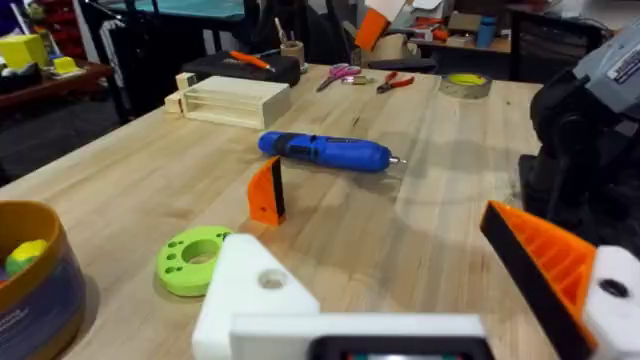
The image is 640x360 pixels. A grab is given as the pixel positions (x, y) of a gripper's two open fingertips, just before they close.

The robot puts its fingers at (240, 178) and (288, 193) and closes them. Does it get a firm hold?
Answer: Yes

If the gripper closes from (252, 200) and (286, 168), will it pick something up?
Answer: Yes

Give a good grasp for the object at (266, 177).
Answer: [[237, 195], [299, 176]]

